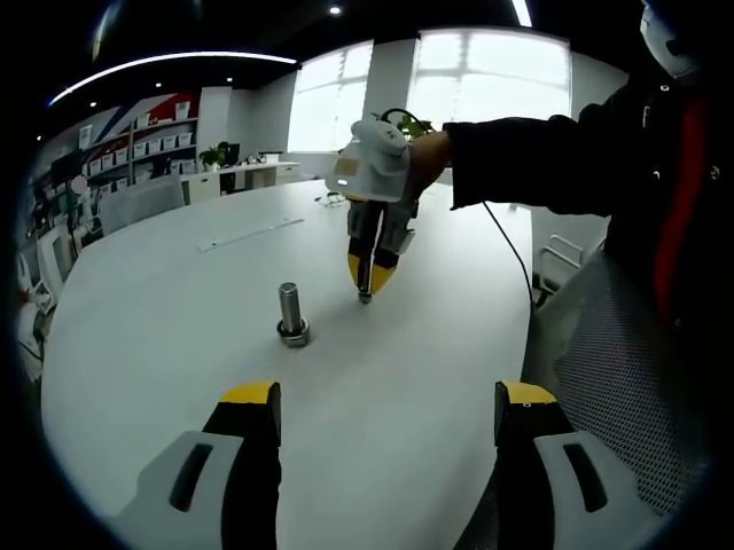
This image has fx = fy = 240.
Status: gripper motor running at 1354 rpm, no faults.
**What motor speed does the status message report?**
1354 rpm

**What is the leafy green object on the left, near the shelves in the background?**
It is a plant.

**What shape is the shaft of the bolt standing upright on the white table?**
The shaft is cylindrical.

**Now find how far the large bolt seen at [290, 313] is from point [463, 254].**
43 cm

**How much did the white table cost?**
Can't tell from the photo.

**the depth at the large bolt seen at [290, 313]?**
23 cm

